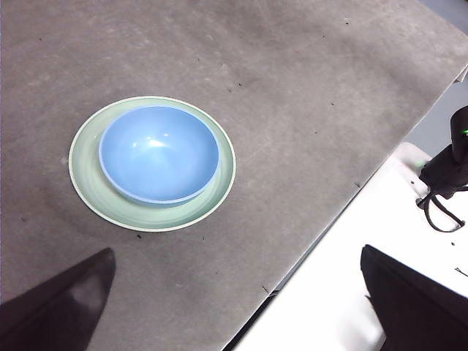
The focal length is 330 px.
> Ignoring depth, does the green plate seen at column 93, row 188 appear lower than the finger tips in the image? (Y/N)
N
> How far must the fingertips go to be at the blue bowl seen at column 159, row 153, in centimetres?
34.0 centimetres
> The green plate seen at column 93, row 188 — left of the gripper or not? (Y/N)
Y
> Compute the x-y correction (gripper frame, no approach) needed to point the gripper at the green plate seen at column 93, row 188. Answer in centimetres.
left: 17.1 centimetres, down: 7.8 centimetres
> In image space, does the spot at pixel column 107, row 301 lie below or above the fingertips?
below
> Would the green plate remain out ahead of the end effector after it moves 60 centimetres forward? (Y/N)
N
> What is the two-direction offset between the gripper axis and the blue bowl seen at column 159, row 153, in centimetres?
left: 10.7 centimetres, down: 5.5 centimetres
